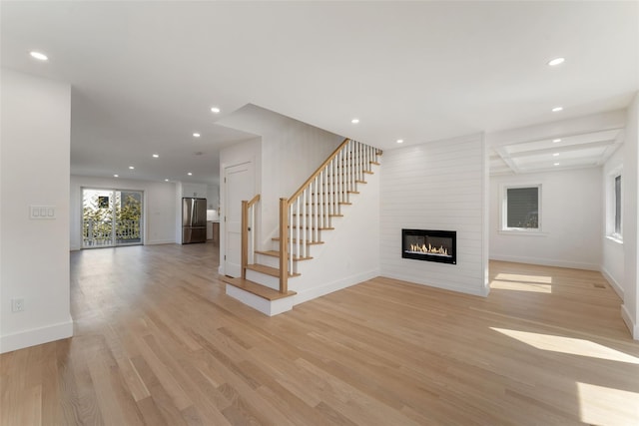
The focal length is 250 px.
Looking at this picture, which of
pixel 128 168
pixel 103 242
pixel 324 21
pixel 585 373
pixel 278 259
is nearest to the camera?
pixel 324 21

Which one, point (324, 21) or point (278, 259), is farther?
point (278, 259)

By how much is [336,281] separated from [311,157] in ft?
8.36

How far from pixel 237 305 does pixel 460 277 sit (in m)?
3.67

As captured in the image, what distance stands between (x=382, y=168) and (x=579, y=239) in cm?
521

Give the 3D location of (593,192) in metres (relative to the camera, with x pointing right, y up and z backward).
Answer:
(6.50, 0.50, -5.90)

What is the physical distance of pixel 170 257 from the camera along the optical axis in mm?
7246

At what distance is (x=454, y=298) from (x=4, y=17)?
5521mm

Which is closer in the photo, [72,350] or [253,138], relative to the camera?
[72,350]

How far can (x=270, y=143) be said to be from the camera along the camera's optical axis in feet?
14.7

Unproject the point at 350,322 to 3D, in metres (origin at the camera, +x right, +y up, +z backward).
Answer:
(0.38, -1.32, -3.00)

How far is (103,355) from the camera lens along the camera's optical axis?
89.7 inches

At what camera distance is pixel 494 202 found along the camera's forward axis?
24.0ft

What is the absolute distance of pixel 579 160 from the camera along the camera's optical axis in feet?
17.6

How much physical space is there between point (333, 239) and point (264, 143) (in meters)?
2.10

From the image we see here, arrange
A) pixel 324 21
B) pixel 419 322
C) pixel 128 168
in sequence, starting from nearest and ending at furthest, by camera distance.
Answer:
pixel 324 21, pixel 419 322, pixel 128 168

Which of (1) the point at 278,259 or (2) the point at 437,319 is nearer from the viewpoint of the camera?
(2) the point at 437,319

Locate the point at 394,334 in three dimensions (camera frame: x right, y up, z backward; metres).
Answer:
(0.82, -1.33, -2.71)

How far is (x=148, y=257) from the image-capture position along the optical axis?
7254mm

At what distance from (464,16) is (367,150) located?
345 centimetres

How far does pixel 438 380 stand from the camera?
6.42 ft

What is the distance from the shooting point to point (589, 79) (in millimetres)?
2434

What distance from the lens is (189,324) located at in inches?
115
